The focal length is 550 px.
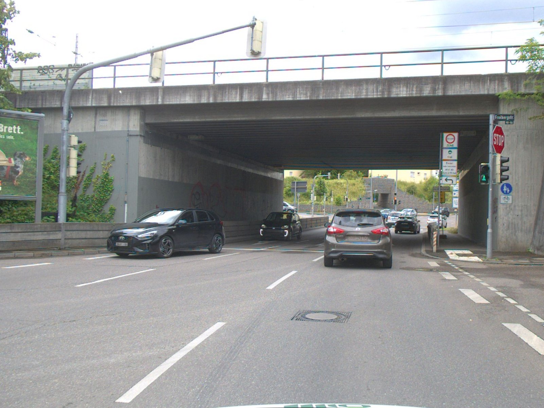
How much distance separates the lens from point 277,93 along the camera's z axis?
2176 cm

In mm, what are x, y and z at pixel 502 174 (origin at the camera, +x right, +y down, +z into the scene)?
(6892, -839, 16128)

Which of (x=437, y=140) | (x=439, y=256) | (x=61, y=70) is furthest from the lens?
(x=437, y=140)

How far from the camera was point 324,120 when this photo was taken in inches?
873

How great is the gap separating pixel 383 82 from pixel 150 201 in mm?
11229

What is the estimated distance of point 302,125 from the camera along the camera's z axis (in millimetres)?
23856

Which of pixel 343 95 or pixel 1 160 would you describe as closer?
pixel 1 160

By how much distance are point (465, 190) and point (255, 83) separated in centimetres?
1957

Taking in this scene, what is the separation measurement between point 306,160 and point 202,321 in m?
31.3

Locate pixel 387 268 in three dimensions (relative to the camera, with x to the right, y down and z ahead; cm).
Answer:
(291, 155, 1376)

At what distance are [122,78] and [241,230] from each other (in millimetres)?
9652

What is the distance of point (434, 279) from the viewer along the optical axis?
1157cm

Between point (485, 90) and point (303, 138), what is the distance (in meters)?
9.96

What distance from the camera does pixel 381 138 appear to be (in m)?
26.9

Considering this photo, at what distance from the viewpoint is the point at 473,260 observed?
53.8ft

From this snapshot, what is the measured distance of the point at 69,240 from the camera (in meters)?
17.5

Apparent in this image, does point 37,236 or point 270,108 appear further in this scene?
point 270,108

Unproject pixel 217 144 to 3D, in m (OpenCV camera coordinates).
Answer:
(-2.95, -3.07, 29.99)

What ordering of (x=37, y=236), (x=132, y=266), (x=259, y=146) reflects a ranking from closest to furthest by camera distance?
(x=132, y=266) < (x=37, y=236) < (x=259, y=146)

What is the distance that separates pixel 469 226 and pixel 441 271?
20655 millimetres

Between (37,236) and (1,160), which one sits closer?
(37,236)

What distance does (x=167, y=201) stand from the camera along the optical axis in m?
26.2

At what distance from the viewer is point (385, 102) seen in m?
21.3
